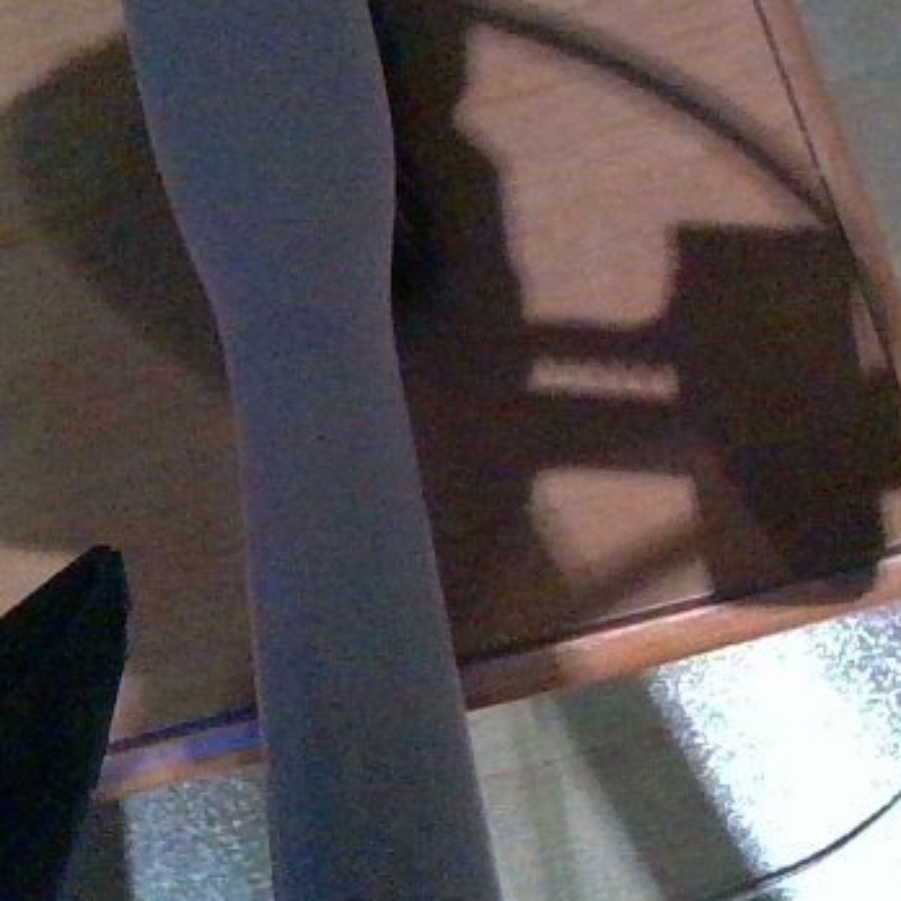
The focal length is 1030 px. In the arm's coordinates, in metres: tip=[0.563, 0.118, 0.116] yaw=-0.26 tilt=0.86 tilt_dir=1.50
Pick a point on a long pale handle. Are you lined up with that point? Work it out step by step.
Long pale handle: at (252, 40)
Going straight down, the gripper lands at: (598, 634)
Offset right in the image ≈ -0.044 m
Offset up in the image ≈ 0.083 m
Image right, in the arm's axes = (cos(yaw), sin(yaw)) = (cos(-0.26), sin(-0.26)) = (0.966, -0.257)
Image up, in the arm's axes = (-sin(yaw), cos(yaw)) = (0.257, 0.966)
Move = offset right × image right + offset up × image up = -0.044 × (0.966, -0.257) + 0.083 × (0.257, 0.966) = (-0.021, 0.091) m
New position = tip + move = (0.563, 0.118) + (-0.021, 0.091) = (0.542, 0.209) m
Length of the move = √((-0.021)² + 0.091²) = 0.093 m
Lined up (within 0.02 m)? 0.093 ≥ 0.02, so no
